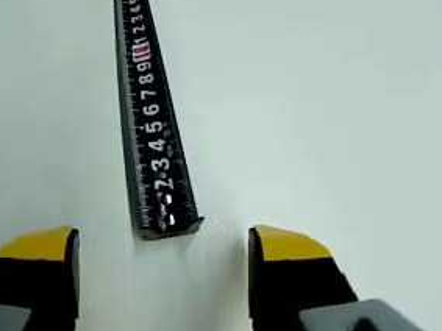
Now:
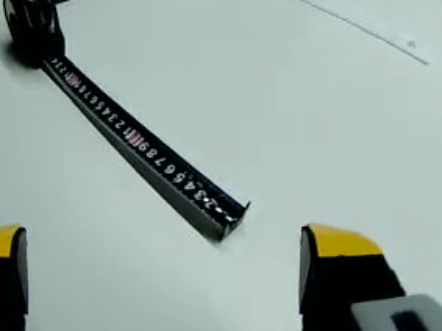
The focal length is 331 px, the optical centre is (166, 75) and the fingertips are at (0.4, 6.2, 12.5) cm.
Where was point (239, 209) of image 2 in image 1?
[188, 220]
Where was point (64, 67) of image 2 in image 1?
out of view
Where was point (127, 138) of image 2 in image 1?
[133, 48]
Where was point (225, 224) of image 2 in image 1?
[159, 227]
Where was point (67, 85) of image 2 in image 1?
out of view
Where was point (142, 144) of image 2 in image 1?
[144, 63]
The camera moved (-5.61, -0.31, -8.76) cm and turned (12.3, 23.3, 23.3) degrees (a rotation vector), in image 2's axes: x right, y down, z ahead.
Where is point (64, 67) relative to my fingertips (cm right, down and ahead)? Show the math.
In image 1: out of view, so can't triangulate
Estimated depth ≈ 32.2 cm
Right of the camera ≈ -10.2 cm
Down from the camera ≈ -0.7 cm
From the fingertips = (right, down, depth) − fingertips = (-10.2, -0.7, 32.2) − (0.4, 6.2, 12.5) = (-10.6, -6.9, 19.7) cm
Between the fingers? no
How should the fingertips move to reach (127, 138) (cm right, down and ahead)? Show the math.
In image 1: (133, 48)
Lens distortion: small
With the camera's turn undone = (133, 48) rotated by (-12.3, -23.3, -23.3) degrees = (-9, 168)
Parallax in x = -9 − 127 = -136 px
Pixels from centre = -9 − 166 = -175 px
Depth = (focal length × move right − pixels from centre × move ahead) ÷ parallax = (331 × (-5.61) − (-175) × (-8.76)) ÷ (-136) = (-1856.91 − 1533) ÷ (-136) = -3389.91 ÷ (-136) = 24.9 cm
Right of the camera = (x − centre x) × depth ÷ focal length = (127 − 166) × 24.9 ÷ 331 = -2.9 cm
Down from the camera = (y − centre y) × depth ÷ focal length = (138 − 75) × 24.9 ÷ 331 = 4.7 cm
From the fingertips = (right, down, depth) − fingertips = (-2.9, 4.7, 24.9) − (0.4, 6.2, 12.5) = (-3.3, -1.5, 12.4) cm
Between the fingers? no
